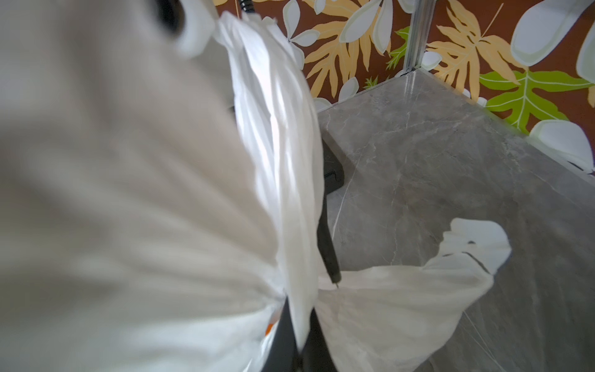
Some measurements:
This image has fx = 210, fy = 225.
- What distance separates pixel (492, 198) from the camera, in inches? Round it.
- about 15 in
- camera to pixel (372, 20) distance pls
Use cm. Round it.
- about 55 cm
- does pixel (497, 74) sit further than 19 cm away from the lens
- yes
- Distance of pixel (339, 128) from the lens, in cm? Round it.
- about 57 cm
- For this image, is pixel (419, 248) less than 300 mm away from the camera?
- no
